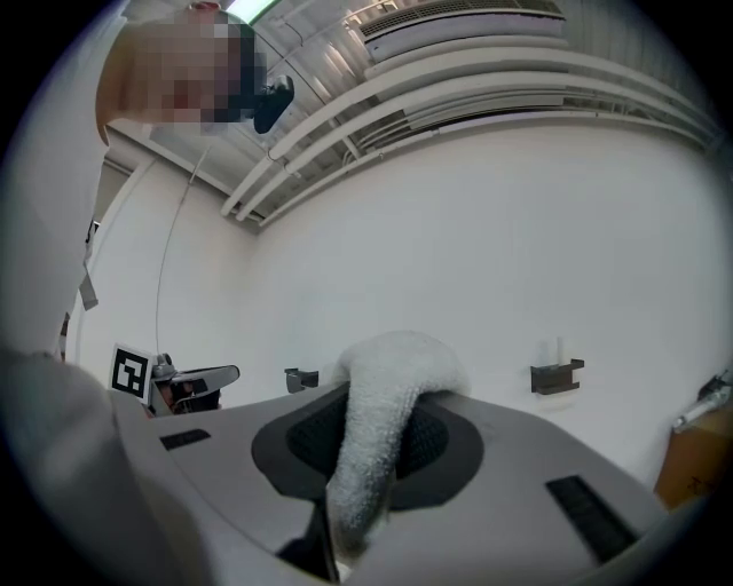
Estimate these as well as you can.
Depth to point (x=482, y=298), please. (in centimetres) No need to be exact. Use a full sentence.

The estimated depth of point (x=482, y=298) from the camera is 65 cm.

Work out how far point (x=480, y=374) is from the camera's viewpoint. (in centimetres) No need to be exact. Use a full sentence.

The camera sees point (x=480, y=374) at a depth of 57 cm.

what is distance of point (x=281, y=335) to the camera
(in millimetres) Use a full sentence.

From the lens, point (x=281, y=335) is about 1187 mm away.

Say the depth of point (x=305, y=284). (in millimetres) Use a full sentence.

Measured from the camera, point (x=305, y=284) is 1209 mm away.

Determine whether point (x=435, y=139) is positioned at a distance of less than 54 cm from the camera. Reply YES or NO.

NO.

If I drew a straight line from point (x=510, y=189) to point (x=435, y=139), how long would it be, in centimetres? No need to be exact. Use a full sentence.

Taking depth into account, point (x=510, y=189) and point (x=435, y=139) are 78 cm apart.

